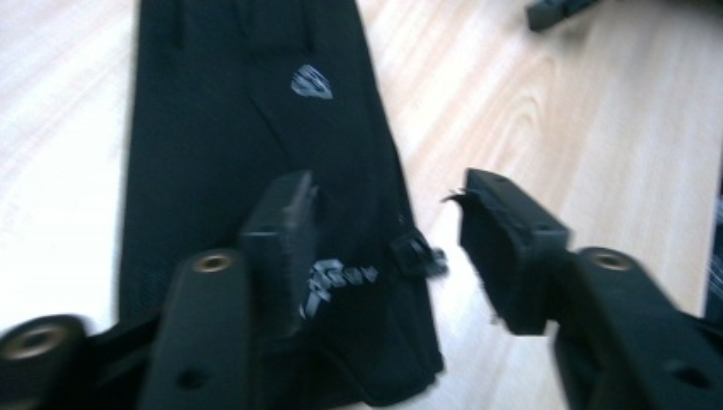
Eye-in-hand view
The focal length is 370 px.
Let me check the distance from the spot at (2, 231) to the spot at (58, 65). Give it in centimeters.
About 7 centimeters apart.

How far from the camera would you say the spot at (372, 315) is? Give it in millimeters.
Somewhere near 137 millimeters.

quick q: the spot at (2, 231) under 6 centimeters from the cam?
Nope.

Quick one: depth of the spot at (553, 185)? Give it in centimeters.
Somewhere near 19 centimeters.

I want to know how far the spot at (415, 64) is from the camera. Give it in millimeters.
I'd say 200 millimeters.

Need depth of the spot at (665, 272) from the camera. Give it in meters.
Maybe 0.18 meters.

